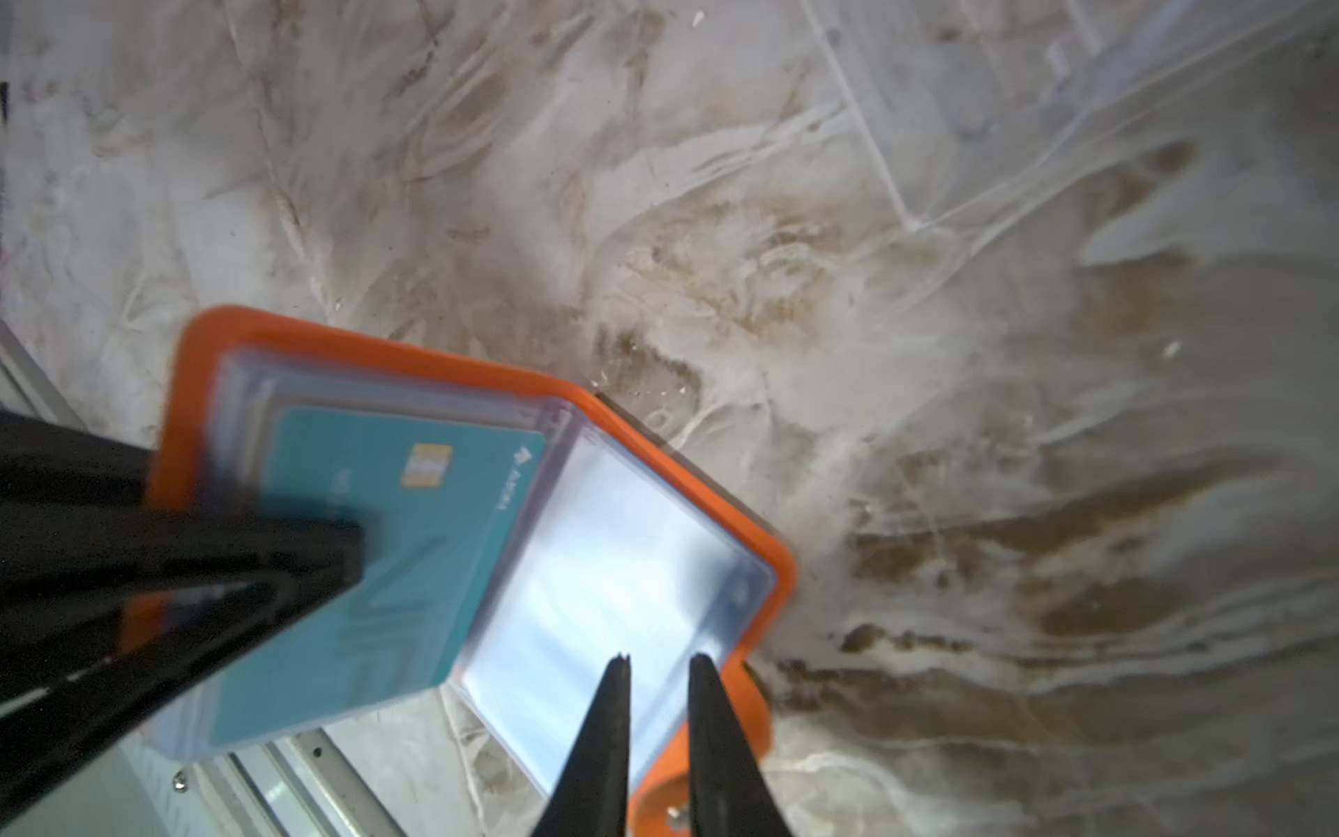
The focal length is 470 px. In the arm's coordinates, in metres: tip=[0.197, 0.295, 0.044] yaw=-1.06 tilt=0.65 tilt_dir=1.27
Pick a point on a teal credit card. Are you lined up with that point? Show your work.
Teal credit card: pixel (429, 480)
Going straight down, the gripper lands at: (701, 632)
Offset right in the image ~ -0.052 m
Offset up in the image ~ 0.036 m
Image right, in the arm's axes = (cos(yaw), sin(yaw)) = (cos(-1.06), sin(-1.06)) = (0.489, -0.872)
Image up, in the arm's axes = (-sin(yaw), cos(yaw)) = (0.872, 0.489)
Move = offset right * image right + offset up * image up = -0.052 * (0.489, -0.872) + 0.036 * (0.872, 0.489) = (0.006, 0.063) m
Target = tip + move = (0.197, 0.295) + (0.006, 0.063) = (0.203, 0.358) m
Distance to move = sqrt(0.006**2 + 0.063**2) = 0.063 m
Lined up (within 0.02 m)? 0.063 >= 0.02, so no
